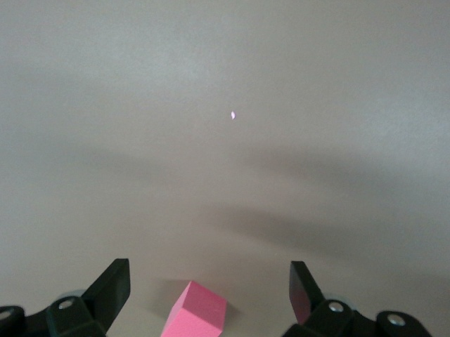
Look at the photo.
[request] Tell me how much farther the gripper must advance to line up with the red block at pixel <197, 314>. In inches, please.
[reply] 6.7 inches
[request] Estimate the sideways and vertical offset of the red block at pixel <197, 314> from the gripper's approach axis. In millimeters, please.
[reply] left by 27 millimeters / down by 135 millimeters
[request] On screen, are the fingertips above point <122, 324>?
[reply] yes
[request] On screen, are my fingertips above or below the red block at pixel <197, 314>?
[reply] above
